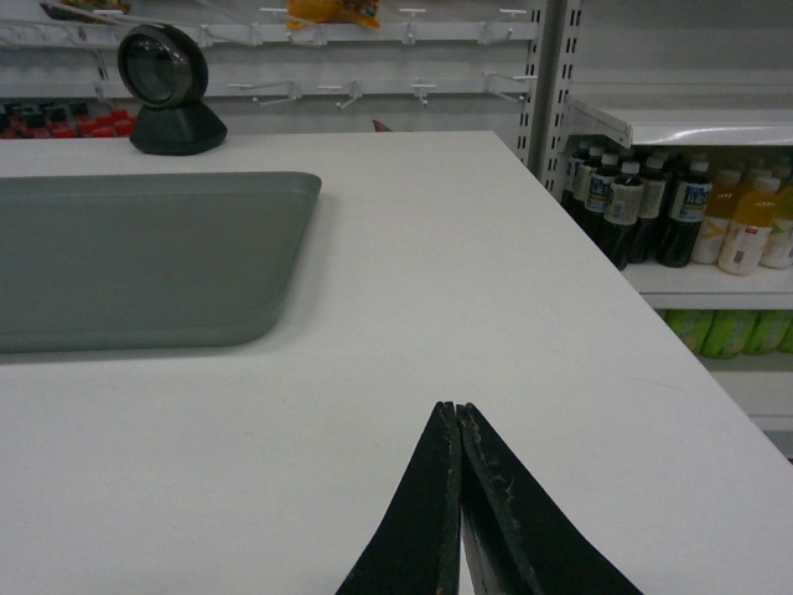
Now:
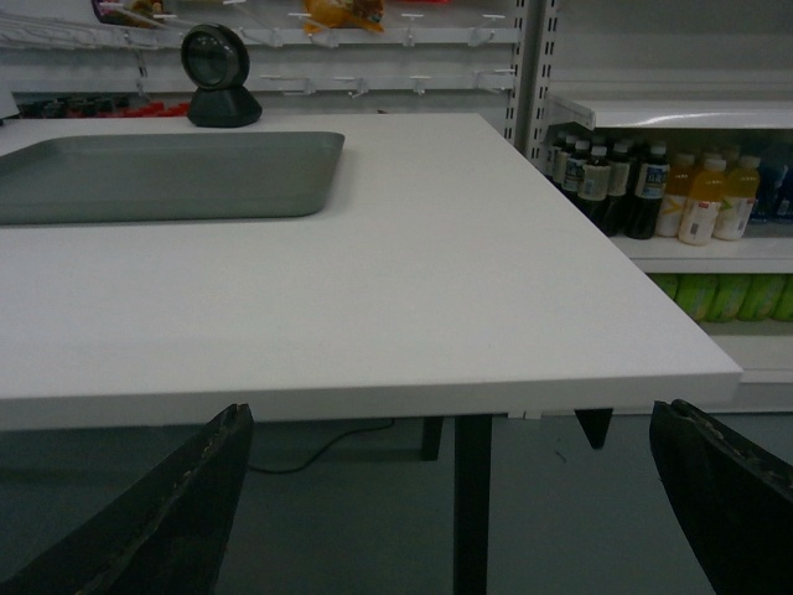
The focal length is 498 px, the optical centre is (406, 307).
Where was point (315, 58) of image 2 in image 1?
[301, 58]
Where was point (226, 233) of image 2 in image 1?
[112, 387]
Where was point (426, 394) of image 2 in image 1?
out of view
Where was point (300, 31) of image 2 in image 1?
[282, 27]
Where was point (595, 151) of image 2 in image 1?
[626, 168]
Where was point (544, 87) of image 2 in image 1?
[564, 90]
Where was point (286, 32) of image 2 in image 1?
[267, 28]
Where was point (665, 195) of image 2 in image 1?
[706, 217]
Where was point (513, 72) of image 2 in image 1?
[529, 73]
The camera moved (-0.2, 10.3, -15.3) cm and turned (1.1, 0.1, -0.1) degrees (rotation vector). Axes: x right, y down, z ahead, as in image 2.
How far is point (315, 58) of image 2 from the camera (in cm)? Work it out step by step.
Same point in image 1: (301, 58)
Lens distortion: small
Corrected for the turn = (301, 58) rotated by (-1.1, -0.1, 0.1) degrees = (301, 70)
Parallax in x = 301 - 315 = -14 px
Pixels from centre = 301 - 406 = -105 px
Depth = (focal length * move right - pixels from centre * move ahead) / parallax = (498 * (-0.2) - (-105) * (-15.3)) / (-14) = (-99.6 - 1606.5) / (-14) = -1706.1 / (-14) = 121.9 cm
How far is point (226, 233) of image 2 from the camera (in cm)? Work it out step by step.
Same point in image 1: (112, 387)
Lens distortion: small
Corrected for the turn = (112, 387) rotated by (-1.1, -0.1, 0.1) degrees = (110, 396)
Parallax in y = 396 - 233 = 163 px
Pixels from centre = 396 - 307 = 89 px
Depth = (focal length * move down - pixels from centre * move ahead) / parallax = (498 * 10.3 - 89 * (-15.3)) / 163 = (5129.4 - (-1361.7)) / 163 = 6491.1 / 163 = 39.8 cm
